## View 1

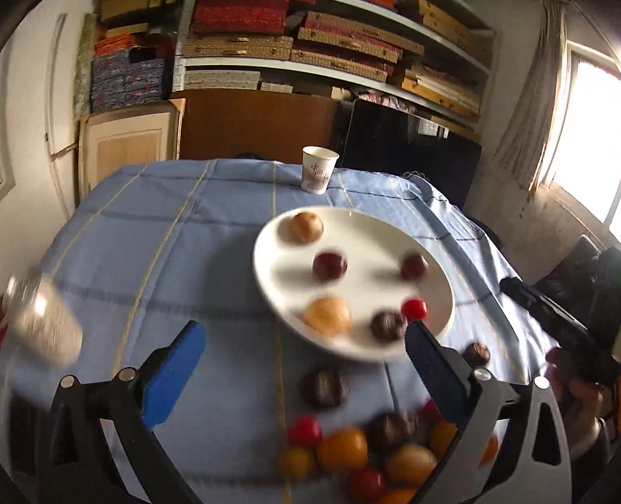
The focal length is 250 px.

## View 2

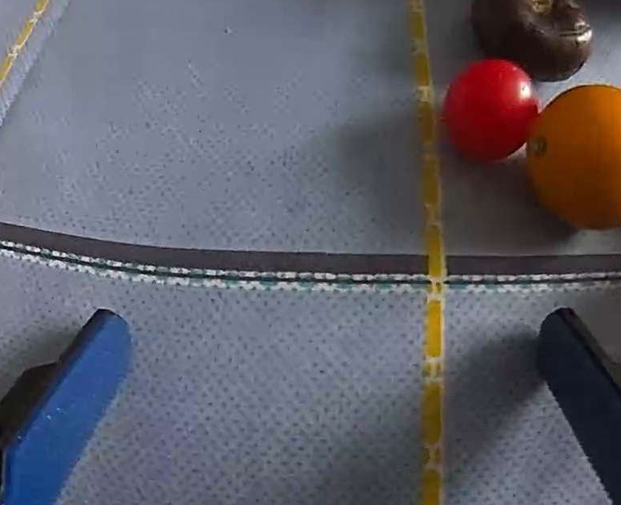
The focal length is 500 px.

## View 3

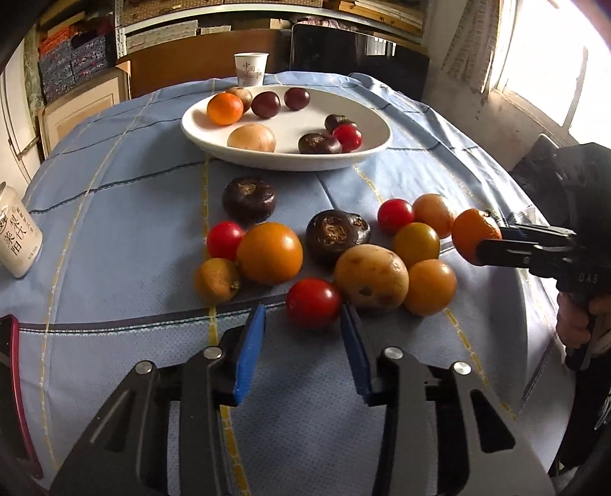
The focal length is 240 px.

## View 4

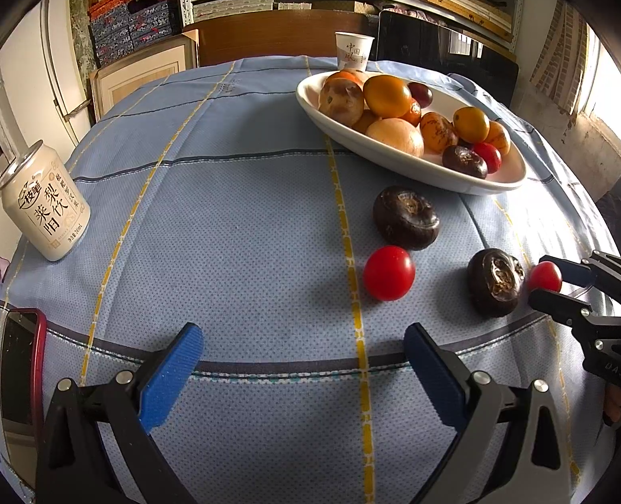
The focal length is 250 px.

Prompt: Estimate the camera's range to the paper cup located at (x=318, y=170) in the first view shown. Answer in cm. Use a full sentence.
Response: The estimated depth of the paper cup located at (x=318, y=170) in the first view shown from the camera is 46 centimetres.

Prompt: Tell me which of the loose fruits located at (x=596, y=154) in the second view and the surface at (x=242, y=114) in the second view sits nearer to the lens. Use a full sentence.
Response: Between the surface at (x=242, y=114) in the second view and the loose fruits located at (x=596, y=154) in the second view, the nearer to the camera turns out to be the loose fruits located at (x=596, y=154) in the second view.

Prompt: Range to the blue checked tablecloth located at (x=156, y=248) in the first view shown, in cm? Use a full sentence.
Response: Measured from the camera, the blue checked tablecloth located at (x=156, y=248) in the first view shown is 28 centimetres away.

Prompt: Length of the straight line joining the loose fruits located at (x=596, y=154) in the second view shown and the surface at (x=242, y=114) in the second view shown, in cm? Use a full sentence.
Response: Going straight from the loose fruits located at (x=596, y=154) in the second view shown to the surface at (x=242, y=114) in the second view shown covers 10 centimetres.

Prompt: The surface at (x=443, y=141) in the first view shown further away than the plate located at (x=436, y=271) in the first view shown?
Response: Yes

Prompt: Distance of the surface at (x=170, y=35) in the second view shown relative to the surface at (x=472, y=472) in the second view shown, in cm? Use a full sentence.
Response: The estimated distance from the surface at (x=170, y=35) in the second view shown to the surface at (x=472, y=472) in the second view shown is 16 centimetres.

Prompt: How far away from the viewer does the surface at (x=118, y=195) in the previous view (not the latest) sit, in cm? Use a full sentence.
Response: The estimated depth of the surface at (x=118, y=195) in the previous view (not the latest) from the camera is 18 centimetres.

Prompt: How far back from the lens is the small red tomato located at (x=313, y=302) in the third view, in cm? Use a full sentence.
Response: The z-distance from the camera to the small red tomato located at (x=313, y=302) in the third view is 12 centimetres.

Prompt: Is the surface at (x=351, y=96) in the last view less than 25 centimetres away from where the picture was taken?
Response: Yes

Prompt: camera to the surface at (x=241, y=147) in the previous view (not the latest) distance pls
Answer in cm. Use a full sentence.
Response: Along the camera's viewing axis, the surface at (x=241, y=147) in the previous view (not the latest) is 19 centimetres out.

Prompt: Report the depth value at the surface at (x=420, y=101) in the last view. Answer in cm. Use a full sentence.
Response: The surface at (x=420, y=101) in the last view appears at a camera distance of 25 centimetres.

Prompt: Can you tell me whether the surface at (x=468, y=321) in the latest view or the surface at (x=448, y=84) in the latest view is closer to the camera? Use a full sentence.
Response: Measured from the camera, the closer of the surface at (x=468, y=321) in the latest view and the surface at (x=448, y=84) in the latest view is the surface at (x=468, y=321) in the latest view.

